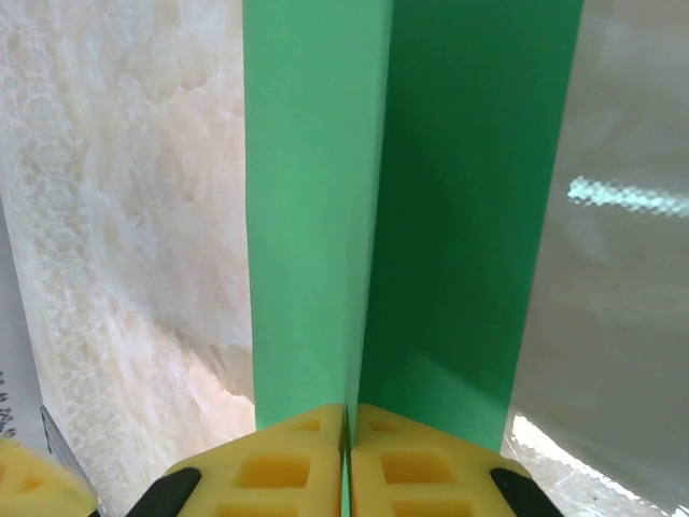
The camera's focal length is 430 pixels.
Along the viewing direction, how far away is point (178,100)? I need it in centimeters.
Somewhere near 16.8 cm.
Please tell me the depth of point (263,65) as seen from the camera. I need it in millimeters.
Roughly 128 mm.
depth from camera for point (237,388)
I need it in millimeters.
Looks like 181 mm.
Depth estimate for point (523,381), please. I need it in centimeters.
It's roughly 9.2 cm from the lens.
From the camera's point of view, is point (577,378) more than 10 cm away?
no
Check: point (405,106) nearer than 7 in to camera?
yes
